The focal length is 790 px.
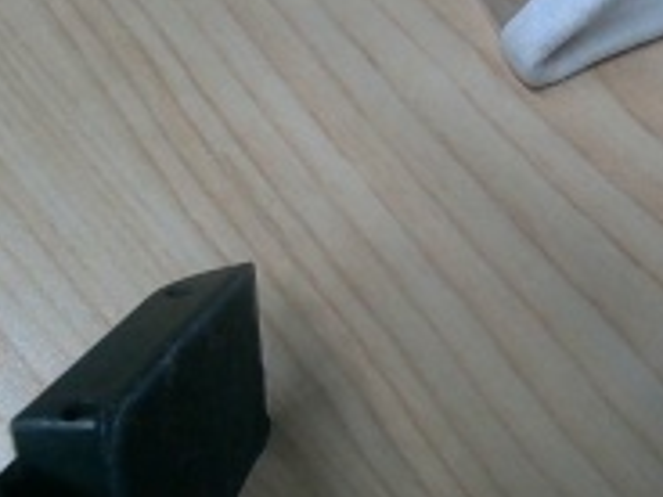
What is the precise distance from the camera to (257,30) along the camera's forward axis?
17.6 cm

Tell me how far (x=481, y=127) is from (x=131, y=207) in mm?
69

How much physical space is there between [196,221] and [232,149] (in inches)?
0.68

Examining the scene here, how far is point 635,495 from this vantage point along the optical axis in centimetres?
11.5

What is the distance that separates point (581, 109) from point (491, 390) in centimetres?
6.3

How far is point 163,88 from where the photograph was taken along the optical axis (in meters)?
0.172

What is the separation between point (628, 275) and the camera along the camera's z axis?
0.133 metres

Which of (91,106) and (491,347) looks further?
(91,106)

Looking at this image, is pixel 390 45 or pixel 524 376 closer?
pixel 524 376

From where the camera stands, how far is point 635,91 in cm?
15.2

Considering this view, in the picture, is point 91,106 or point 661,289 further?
point 91,106

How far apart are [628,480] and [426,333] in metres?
0.041

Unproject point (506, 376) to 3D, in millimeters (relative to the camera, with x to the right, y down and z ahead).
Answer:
(29, 21, 127)

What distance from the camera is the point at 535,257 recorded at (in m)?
0.137

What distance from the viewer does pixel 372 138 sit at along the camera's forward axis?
15.7cm

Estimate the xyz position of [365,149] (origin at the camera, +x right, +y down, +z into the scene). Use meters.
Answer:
(0.007, -0.019, 0.156)

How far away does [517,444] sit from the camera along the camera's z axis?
121 millimetres

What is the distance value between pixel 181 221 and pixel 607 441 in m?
0.087

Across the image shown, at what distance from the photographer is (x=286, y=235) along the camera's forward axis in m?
0.149

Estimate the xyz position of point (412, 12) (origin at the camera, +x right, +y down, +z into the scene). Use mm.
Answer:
(18, -51, 172)

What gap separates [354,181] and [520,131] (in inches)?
1.35
